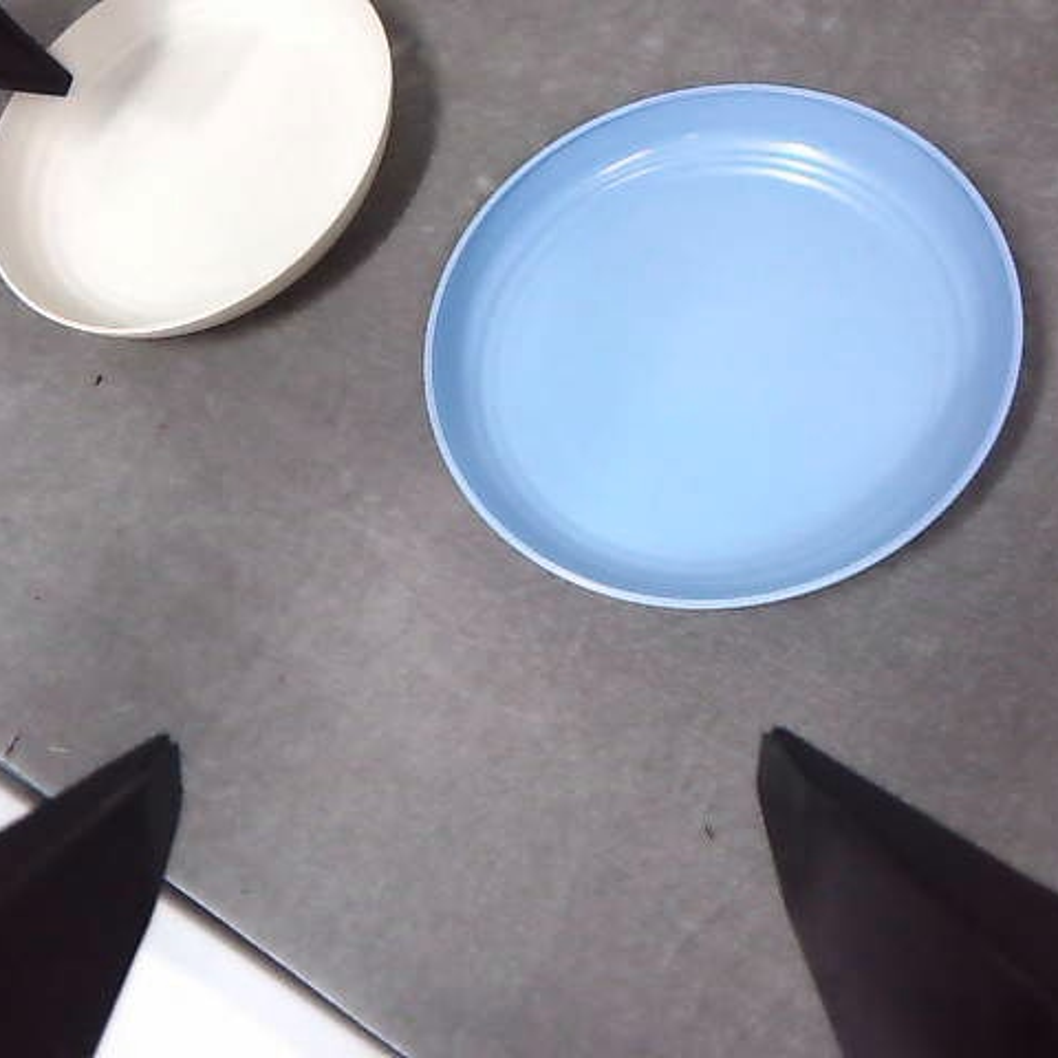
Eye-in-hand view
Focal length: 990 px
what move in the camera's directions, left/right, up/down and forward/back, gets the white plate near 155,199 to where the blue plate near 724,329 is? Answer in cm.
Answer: Right: 23.7 cm, down: 7.7 cm, back: 9.0 cm.
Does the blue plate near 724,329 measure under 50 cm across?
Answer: Yes.
